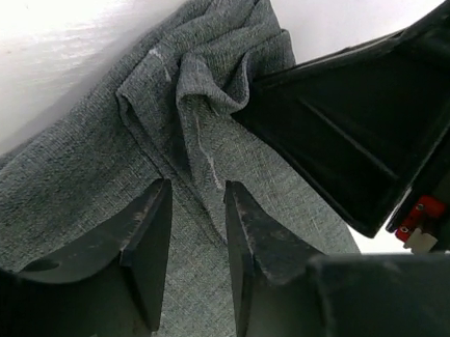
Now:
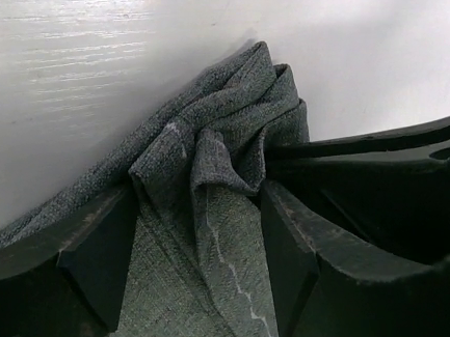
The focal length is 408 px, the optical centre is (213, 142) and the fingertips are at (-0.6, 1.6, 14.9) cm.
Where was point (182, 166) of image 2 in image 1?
[168, 90]
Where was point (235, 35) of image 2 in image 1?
out of view
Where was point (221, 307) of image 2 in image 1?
[226, 235]
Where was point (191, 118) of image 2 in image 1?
[172, 44]
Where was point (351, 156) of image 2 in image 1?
[325, 60]
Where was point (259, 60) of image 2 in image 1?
out of view
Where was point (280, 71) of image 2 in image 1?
out of view
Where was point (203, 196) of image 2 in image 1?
[188, 112]
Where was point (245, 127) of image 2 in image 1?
[226, 51]
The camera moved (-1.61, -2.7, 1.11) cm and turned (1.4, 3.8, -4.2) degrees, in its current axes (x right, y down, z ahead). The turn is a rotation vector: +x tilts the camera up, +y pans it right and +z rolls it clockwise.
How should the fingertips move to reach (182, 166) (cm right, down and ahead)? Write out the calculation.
In image 1: (168, 90)
Lens distortion: small
With the camera's turn undone = (168, 90) rotated by (-1.4, -3.8, 4.2) degrees = (144, 95)
Shift in y = 95 - 166 = -71 px
Pixels from centre = 95 - 142 = -47 px
Depth = (focal length * move down - pixels from centre * move ahead) / shift = (408 * (-2.7) - (-47) * 1.11) / (-71) = (-1101.6 - (-52.17)) / (-71) = -1049.43 / (-71) = 14.8 cm
Right of the camera = (x - centre x) * depth / focal length = (182 - 213) * 14.8 / 408 = -1.1 cm
Down from the camera = (y - centre y) * depth / focal length = (166 - 142) * 14.8 / 408 = 0.9 cm
From the fingertips = (right, down, depth) - fingertips = (-1.1, 0.9, 14.8) - (-0.6, 1.6, 14.9) = (-0.5, -0.7, -0.1) cm
Between the fingers? yes
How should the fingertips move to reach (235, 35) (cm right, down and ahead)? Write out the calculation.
In image 1: out of view, so can't triangulate
Estimated depth: about 16.2 cm
Right of the camera = (x - centre x) * depth / focal length = (235 - 213) * 16.2 / 408 = 0.9 cm
Down from the camera = (y - centre y) * depth / focal length = (35 - 142) * 16.2 / 408 = -4.2 cm
From the fingertips = (right, down, depth) - fingertips = (0.9, -4.2, 16.2) - (-0.6, 1.6, 14.9) = (1.5, -5.8, 1.3) cm
Between the fingers? no
